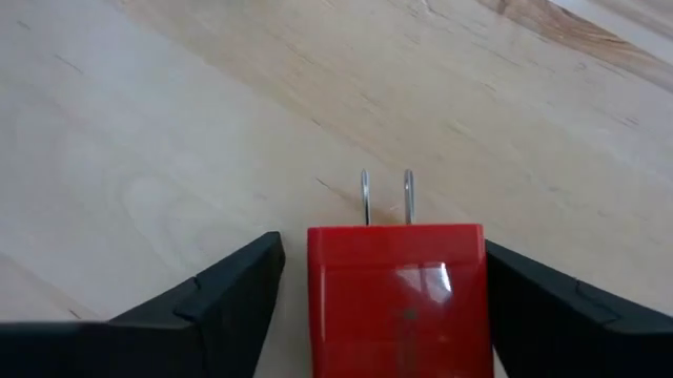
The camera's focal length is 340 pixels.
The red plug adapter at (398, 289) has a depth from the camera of 67 mm.
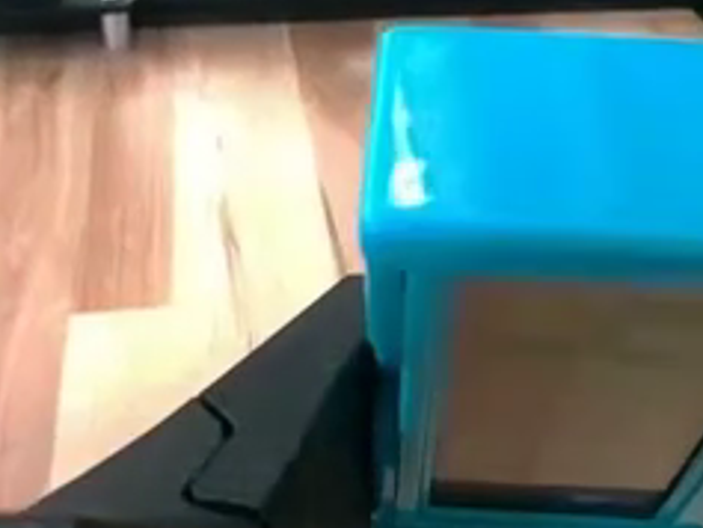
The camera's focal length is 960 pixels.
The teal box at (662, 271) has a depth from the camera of 50 mm.
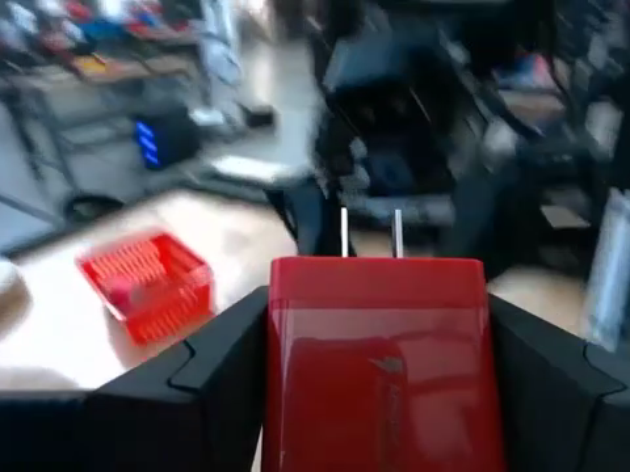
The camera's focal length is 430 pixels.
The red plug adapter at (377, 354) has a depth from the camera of 80 mm.
